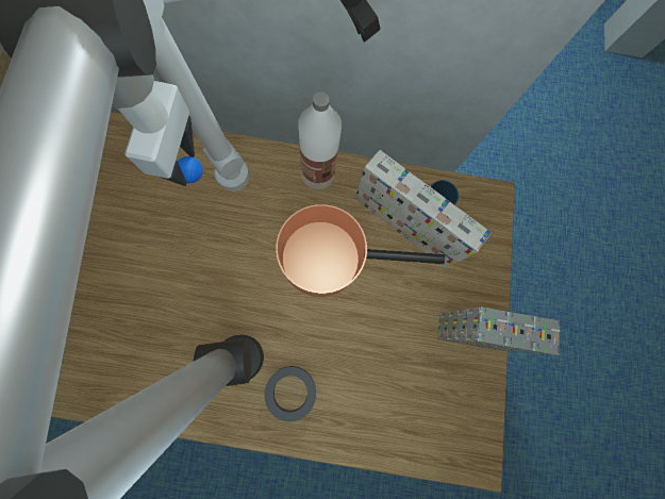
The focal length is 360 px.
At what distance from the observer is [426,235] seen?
2.719ft

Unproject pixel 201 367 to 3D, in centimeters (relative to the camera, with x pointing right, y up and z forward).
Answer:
(-17.8, -16.0, 48.3)

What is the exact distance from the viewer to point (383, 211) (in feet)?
2.879

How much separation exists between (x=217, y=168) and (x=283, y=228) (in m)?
0.202

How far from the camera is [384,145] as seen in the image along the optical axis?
1.424 m

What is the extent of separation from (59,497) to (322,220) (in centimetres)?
76.8

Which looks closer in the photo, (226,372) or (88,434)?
(88,434)

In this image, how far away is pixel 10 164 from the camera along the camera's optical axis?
0.197m

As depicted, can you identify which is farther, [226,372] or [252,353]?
[252,353]

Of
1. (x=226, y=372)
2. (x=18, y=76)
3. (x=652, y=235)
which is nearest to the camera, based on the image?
(x=18, y=76)

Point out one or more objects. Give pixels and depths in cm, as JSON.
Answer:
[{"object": "pot", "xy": [330, 250], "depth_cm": 89.8}, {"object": "bottle", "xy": [319, 142], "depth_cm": 71.0}, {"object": "box", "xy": [500, 331], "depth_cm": 65.8}]

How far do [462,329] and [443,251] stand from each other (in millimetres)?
190

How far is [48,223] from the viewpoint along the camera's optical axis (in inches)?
7.78

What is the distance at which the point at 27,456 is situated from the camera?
0.164m

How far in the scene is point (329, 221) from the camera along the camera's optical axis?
90.4 centimetres

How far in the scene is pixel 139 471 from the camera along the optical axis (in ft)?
0.891

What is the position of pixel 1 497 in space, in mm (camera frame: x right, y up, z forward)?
(-132, -99, 142)

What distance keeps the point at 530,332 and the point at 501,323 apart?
0.055 m
